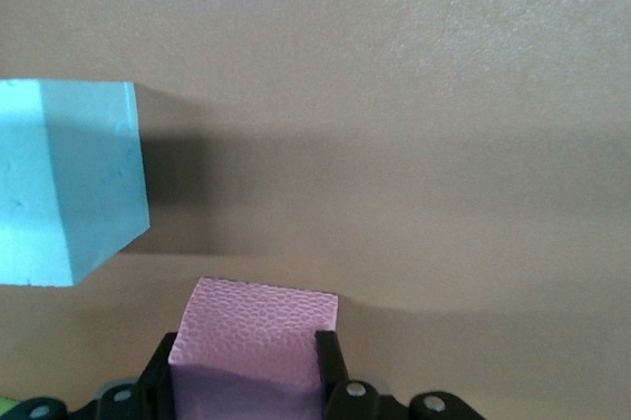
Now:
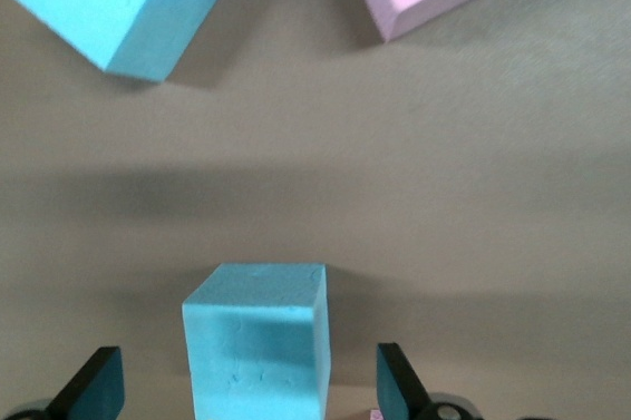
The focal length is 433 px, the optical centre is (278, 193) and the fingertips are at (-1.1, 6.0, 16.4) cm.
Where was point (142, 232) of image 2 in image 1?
out of view
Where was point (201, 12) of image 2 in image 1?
out of view
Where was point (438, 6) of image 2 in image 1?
out of view
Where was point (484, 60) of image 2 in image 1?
out of view
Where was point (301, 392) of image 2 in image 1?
[39, 220]
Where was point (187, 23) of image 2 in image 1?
out of view
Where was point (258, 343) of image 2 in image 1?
out of view
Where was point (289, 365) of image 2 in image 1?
[18, 179]
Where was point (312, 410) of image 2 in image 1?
[57, 246]
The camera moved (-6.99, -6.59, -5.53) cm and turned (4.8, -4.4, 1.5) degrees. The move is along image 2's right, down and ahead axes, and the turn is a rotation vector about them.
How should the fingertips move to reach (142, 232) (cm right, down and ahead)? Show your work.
In image 1: out of view, so can't triangulate
Estimated depth ~ 25.3 cm
Right of the camera = (x - centre x) * depth / focal length = (142 - 278) * 25.3 / 433 = -7.9 cm
Down from the camera = (y - centre y) * depth / focal length = (232 - 193) * 25.3 / 433 = 2.3 cm
From the fingertips = (right, down, depth) - fingertips = (-7.9, 2.3, 25.3) - (-1.1, 6.0, 16.4) = (-6.8, -3.7, 8.9) cm
Between the fingers? no
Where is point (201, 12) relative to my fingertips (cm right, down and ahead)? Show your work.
In image 1: out of view, so can't triangulate
Estimated depth ~ 21.7 cm
Right of the camera = (x - centre x) * depth / focal length = (201 - 278) * 21.7 / 433 = -3.9 cm
Down from the camera = (y - centre y) * depth / focal length = (12 - 193) * 21.7 / 433 = -9.1 cm
From the fingertips = (right, down, depth) - fingertips = (-3.9, -9.1, 21.7) - (-1.1, 6.0, 16.4) = (-2.8, -15.1, 5.3) cm
Between the fingers? no
